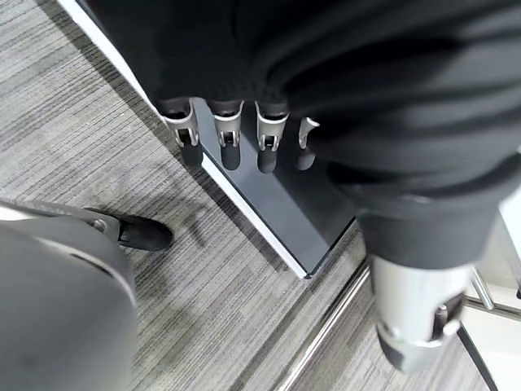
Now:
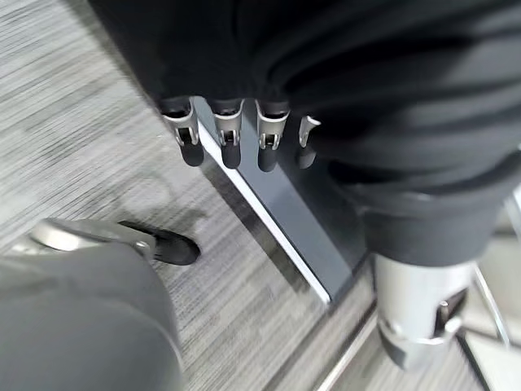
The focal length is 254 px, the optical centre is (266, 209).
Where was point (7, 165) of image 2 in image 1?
out of view
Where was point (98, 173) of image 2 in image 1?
[53, 159]
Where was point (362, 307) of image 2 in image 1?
[343, 280]
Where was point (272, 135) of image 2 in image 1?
on the gripper
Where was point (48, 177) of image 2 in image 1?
[0, 166]
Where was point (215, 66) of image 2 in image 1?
on the gripper
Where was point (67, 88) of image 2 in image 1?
[13, 67]
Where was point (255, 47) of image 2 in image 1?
on the gripper
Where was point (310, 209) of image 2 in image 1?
[282, 186]
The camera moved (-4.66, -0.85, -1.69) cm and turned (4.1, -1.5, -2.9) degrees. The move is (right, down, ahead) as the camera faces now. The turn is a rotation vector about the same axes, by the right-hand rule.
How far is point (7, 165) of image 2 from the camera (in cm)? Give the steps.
Same point in image 1: out of view, so can't triangulate
Estimated depth ≈ 47.9 cm
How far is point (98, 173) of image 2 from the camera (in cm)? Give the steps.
Same point in image 1: (53, 159)
Lens distortion: small
With the camera's turn undone = (53, 159) rotated by (-4.1, 1.5, 2.9) degrees = (69, 168)
Parallax in x = 69 − 98 = -29 px
Pixels from centre = 69 − 266 = -197 px
Depth = (focal length × move right − pixels from centre × move ahead) / parallax = (254 × (-4.66) − (-197) × (-1.69)) / (-29) = (-1183.64 − 332.93) / (-29) = -1516.57 / (-29) = 52.3 cm
